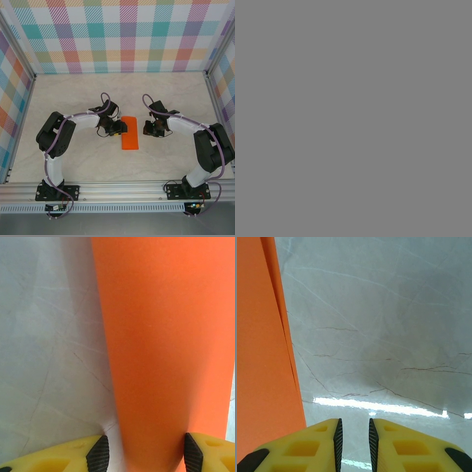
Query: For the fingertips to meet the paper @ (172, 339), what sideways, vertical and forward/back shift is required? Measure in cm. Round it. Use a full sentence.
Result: The arm brings its fingertips to the paper @ (172, 339) by translating the gripper 1 cm right, 4 cm up and 1 cm forward.
